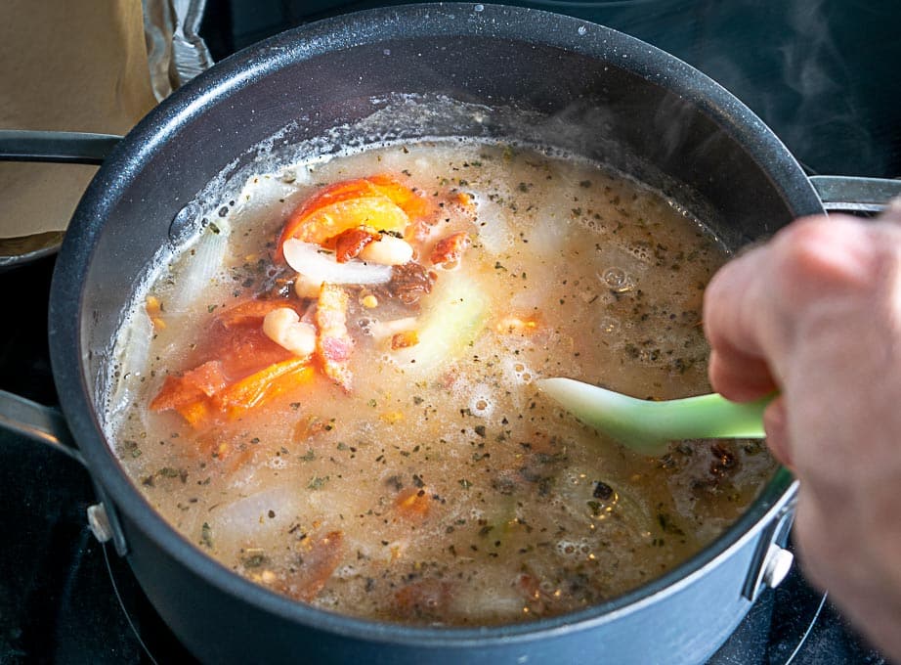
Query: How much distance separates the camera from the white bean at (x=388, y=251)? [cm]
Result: That's 49.3 cm.
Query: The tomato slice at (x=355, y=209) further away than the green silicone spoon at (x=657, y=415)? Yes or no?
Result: Yes.
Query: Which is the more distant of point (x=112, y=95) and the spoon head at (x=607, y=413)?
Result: Point (x=112, y=95).
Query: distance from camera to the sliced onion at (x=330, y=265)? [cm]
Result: Its depth is about 50.0 cm.
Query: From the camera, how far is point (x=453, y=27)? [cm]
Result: 49.1 cm from the camera.
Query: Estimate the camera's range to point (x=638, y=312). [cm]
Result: Looks like 49.4 cm.
